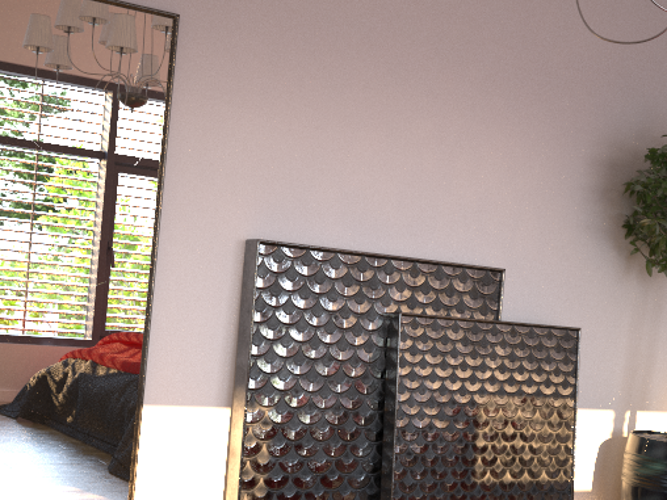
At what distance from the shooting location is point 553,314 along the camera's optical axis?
545cm

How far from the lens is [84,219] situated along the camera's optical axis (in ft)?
13.8

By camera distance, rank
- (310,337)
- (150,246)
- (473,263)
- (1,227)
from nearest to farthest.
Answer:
(1,227) < (150,246) < (310,337) < (473,263)

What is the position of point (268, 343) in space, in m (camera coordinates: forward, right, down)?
(4.53, -0.25, 0.36)

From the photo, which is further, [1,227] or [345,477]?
[345,477]

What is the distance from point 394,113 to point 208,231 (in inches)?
38.6

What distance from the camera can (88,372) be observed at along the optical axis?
4.25 meters

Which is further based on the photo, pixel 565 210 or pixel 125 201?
pixel 565 210

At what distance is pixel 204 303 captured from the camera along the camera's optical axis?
4495 mm

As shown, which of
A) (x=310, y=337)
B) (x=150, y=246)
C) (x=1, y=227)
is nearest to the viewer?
(x=1, y=227)

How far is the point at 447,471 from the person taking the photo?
15.9ft

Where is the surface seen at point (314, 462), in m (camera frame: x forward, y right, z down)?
(4.64, -0.08, 0.86)

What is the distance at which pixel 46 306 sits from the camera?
4.16 m

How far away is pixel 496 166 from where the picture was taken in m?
5.21

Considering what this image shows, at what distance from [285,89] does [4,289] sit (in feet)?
4.41

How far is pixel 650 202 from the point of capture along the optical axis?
5.28 metres

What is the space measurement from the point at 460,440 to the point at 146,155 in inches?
69.9

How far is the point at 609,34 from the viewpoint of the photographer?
18.1 feet

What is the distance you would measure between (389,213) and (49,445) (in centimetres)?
170

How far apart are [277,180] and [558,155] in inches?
58.1

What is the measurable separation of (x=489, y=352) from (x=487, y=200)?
68 centimetres

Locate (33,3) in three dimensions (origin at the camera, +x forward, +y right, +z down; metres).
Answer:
(4.10, -1.02, -0.83)

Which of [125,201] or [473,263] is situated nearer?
[125,201]
